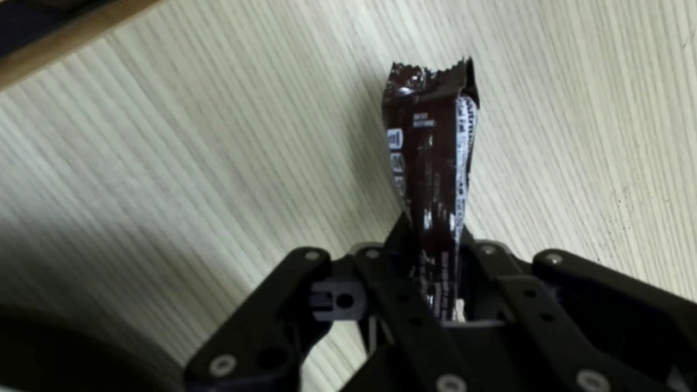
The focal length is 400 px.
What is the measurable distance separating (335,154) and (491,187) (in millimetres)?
78

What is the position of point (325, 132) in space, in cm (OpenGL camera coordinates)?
(-1.1, 2.6, -17.0)

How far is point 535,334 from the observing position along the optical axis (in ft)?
0.270

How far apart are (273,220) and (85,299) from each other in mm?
87

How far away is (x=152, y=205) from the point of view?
0.545 ft

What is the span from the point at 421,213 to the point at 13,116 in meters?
0.155

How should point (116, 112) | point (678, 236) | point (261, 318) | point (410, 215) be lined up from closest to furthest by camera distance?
point (261, 318), point (410, 215), point (116, 112), point (678, 236)

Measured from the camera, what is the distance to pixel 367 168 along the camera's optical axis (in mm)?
178

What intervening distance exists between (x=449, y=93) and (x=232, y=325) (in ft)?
0.289

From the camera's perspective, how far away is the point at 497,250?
0.415ft

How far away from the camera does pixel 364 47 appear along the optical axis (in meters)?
0.164

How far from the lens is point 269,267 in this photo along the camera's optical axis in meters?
0.182

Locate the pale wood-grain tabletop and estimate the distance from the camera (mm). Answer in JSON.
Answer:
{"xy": [218, 135], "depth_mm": 163}

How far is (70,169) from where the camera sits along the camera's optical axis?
157 mm

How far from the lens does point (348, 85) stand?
16.7 centimetres

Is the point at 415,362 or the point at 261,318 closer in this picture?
the point at 415,362

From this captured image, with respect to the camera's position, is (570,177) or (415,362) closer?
(415,362)

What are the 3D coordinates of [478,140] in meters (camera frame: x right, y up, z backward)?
(0.059, 0.023, -0.184)
